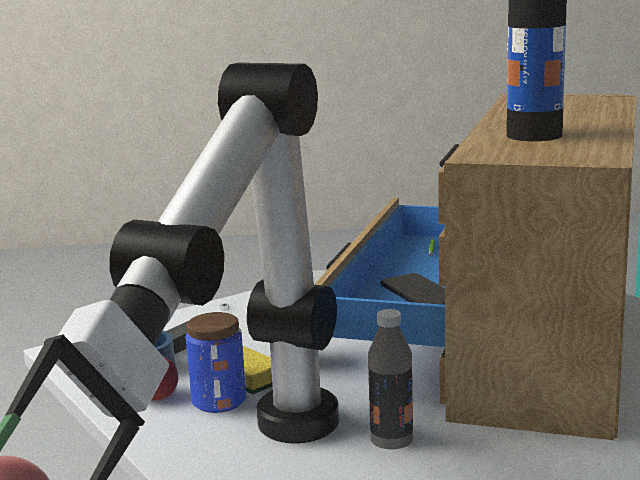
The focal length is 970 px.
Q: Camera distance of the point at [246, 370]?
A: 1.43 m
Q: Distance of the jar at [215, 362] from the lens?
A: 1.35 m
Q: How much more depth does the phone at [415, 289] have than the point at [546, 333]?
A: 0.26 m
